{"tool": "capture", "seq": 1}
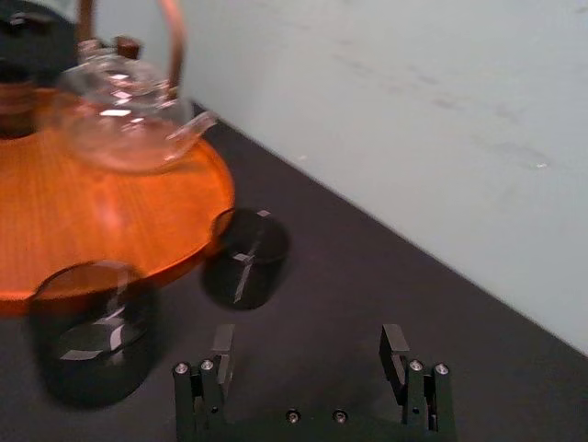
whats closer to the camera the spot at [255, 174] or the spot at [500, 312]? the spot at [500, 312]
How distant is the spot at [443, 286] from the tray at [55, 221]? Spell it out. forty centimetres
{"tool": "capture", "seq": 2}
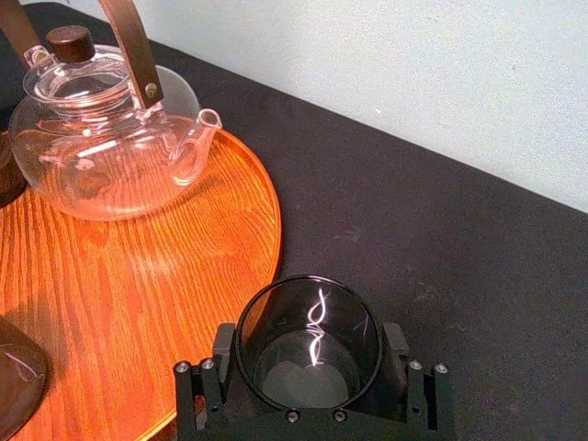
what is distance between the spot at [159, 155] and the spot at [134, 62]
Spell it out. six centimetres
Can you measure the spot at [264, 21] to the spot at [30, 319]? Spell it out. thirty-five centimetres
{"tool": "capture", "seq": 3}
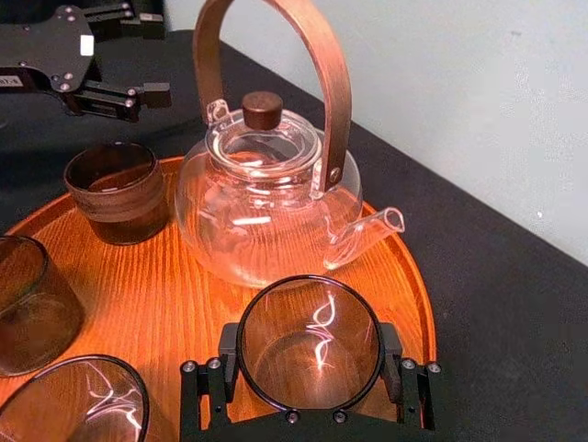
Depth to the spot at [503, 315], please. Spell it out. twenty-seven centimetres
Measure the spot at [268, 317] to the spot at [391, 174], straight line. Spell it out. twenty-five centimetres
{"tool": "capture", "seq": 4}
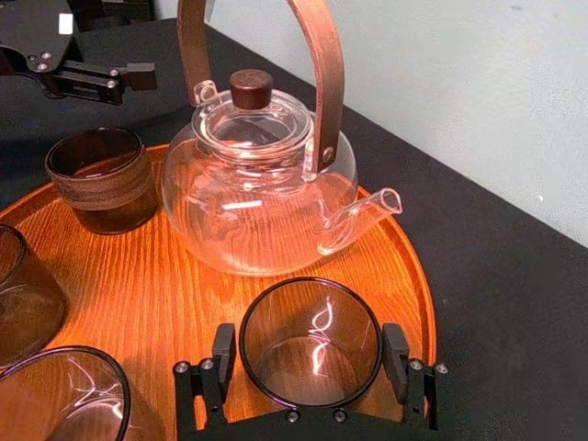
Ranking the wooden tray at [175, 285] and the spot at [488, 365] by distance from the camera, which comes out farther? the wooden tray at [175, 285]
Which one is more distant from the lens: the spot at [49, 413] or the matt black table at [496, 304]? the matt black table at [496, 304]
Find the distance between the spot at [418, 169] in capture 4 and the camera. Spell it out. thirty-seven centimetres
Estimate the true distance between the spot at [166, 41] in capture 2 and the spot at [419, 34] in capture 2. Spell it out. thirty-nine centimetres
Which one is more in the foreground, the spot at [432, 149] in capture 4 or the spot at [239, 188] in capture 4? the spot at [239, 188] in capture 4
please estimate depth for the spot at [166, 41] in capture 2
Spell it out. fifty-two centimetres
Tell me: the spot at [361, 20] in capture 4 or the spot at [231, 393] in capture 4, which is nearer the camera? the spot at [231, 393] in capture 4
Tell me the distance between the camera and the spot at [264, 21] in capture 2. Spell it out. thirty-nine centimetres
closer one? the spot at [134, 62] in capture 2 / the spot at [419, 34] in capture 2 the spot at [134, 62] in capture 2
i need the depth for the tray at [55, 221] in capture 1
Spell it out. thirty-one centimetres
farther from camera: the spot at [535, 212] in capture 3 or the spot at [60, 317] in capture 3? the spot at [535, 212] in capture 3
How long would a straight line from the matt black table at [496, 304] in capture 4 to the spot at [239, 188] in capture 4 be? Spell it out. twenty centimetres
